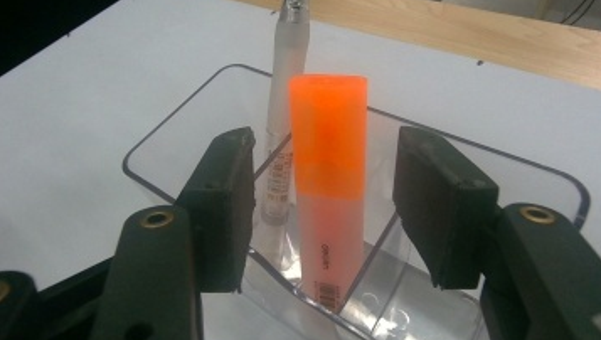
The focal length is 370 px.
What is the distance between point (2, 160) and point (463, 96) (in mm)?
356

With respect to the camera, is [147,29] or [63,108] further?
[147,29]

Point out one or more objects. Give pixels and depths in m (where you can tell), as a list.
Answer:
- orange highlighter (327,179): 0.122 m
- clear plastic holder (162,137)
- white pen (285,95): 0.126 m

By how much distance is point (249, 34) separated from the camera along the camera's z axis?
34.5 centimetres

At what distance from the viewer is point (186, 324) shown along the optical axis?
0.163 ft

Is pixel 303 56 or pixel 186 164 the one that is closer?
pixel 303 56

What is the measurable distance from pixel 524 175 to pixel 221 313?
0.15 m

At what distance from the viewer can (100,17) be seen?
1.366ft

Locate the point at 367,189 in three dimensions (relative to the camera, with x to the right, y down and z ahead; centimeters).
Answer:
(2.5, 0.7, 13.4)

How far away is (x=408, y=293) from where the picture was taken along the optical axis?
0.18m

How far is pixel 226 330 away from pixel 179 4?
0.36 metres

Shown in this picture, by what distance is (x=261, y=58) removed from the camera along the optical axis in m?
0.32

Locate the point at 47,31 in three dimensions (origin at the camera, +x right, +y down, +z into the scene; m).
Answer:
(-0.377, -0.208, 0.535)

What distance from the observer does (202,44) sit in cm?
34.7

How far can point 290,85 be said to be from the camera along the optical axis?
0.379 ft

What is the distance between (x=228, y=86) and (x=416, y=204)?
9.3 cm

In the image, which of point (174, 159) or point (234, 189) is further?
point (174, 159)

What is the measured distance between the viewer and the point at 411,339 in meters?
0.17
